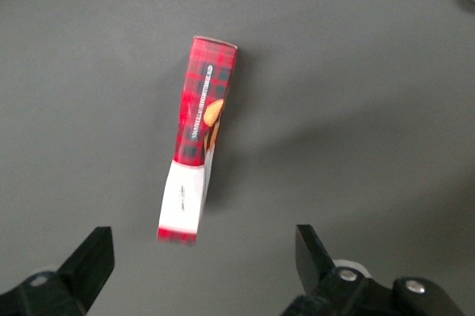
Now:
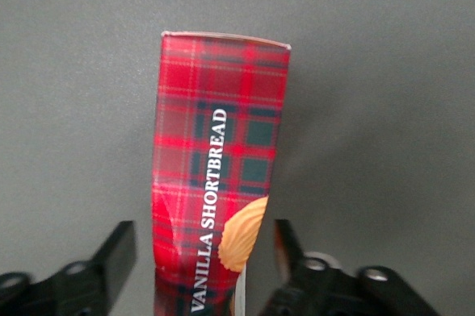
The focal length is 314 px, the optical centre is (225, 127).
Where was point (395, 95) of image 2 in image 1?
[298, 71]
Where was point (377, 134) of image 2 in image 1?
[287, 90]
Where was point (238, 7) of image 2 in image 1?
[223, 17]
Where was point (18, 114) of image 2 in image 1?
[102, 60]
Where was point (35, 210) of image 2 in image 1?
[105, 113]
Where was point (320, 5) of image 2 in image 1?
[264, 21]
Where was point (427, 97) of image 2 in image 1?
[314, 74]
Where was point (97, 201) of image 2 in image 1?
[139, 111]
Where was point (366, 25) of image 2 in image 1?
[286, 34]
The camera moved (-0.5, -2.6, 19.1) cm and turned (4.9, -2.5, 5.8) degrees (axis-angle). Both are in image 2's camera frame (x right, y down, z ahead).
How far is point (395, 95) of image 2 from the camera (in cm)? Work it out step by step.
Match in image 1: (298, 71)
Lens distortion: small
With the camera's turn undone = (298, 71) rotated by (-4.9, 2.5, -5.8) degrees = (307, 90)
Shift in x = 307 - 395 = -88 px
Pixels from centre = 307 - 225 = 82 px
Depth = (focal length * move right - pixels from centre * move ahead) / shift = (314 * (-0.5) - 82 * 19.1) / (-88) = (-157 - 1566.2) / (-88) = -1723.2 / (-88) = 19.6 cm
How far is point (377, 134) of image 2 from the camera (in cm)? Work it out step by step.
Match in image 1: (287, 90)
Lens distortion: small
With the camera's turn undone = (287, 90) rotated by (-4.9, 2.5, -5.8) degrees = (298, 110)
Shift in x = 298 - 377 = -79 px
Pixels from centre = 298 - 225 = 73 px
Depth = (focal length * move right - pixels from centre * move ahead) / shift = (314 * (-0.5) - 73 * 19.1) / (-79) = (-157 - 1394.3) / (-79) = -1551.3 / (-79) = 19.6 cm
